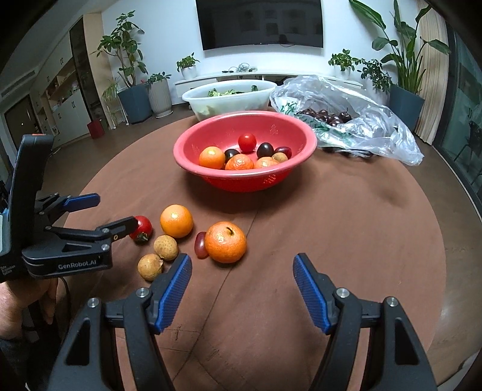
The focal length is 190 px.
Does the width of the red tomato located at (246, 141) exceed 3 inches? (Y/N)
Answer: N
Grasp planning: width of the orange located at (225, 241)?
Answer: 1.5 inches
Please compute the straight-line distance between the white tub located at (205, 106) and the orange located at (225, 241).
Answer: 12.3 inches
